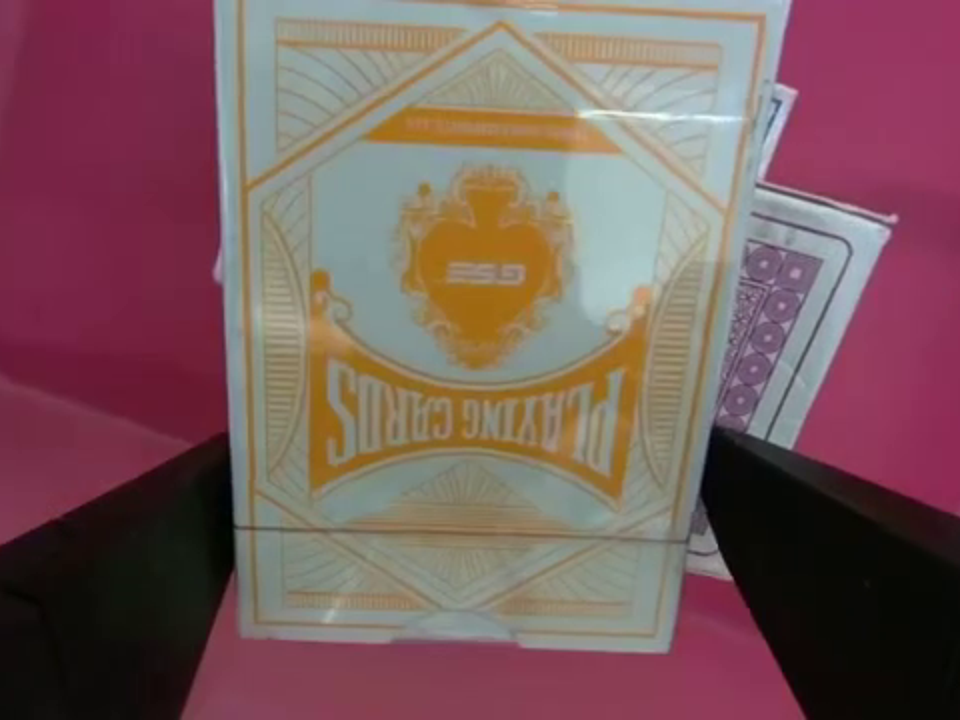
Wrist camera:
Viewed through the wrist-mounted camera, the orange-and-white playing-card pack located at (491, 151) is displaced vertically from the gripper's boresight by 0.051 m up.
In camera coordinates, the orange-and-white playing-card pack has a depth of 0.079 m.
